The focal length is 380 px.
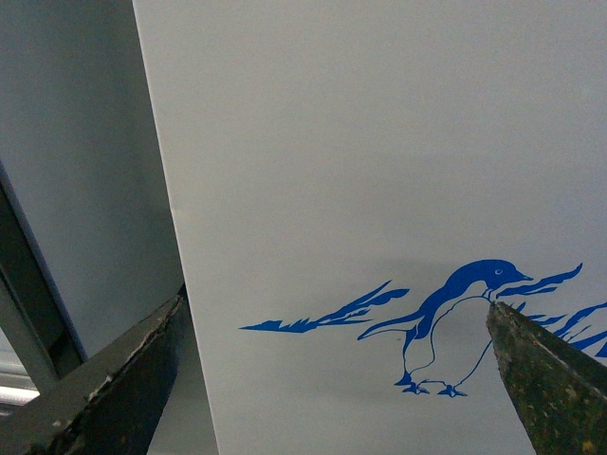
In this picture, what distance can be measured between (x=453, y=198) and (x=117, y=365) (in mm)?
168

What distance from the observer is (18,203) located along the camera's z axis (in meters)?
0.35

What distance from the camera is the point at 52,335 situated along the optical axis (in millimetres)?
408

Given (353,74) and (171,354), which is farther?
(353,74)

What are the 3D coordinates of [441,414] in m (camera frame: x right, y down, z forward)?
(0.104, 0.136, 0.281)

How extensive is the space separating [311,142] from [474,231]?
98 millimetres

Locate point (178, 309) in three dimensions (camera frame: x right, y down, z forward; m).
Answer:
(-0.031, 0.019, 0.094)

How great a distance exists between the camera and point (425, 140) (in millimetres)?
176

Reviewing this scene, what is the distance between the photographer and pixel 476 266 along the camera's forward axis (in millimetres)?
210

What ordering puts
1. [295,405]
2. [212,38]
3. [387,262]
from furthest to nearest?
[295,405], [387,262], [212,38]

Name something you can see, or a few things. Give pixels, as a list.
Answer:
- plain grey panel (76, 190)

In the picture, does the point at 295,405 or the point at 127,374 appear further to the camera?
the point at 295,405

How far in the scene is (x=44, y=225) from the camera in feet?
1.25

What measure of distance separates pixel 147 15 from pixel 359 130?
0.10 m

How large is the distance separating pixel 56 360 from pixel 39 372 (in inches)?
0.71

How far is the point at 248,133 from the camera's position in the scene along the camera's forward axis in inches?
7.14

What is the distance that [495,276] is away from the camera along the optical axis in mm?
211

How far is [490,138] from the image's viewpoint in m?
0.17
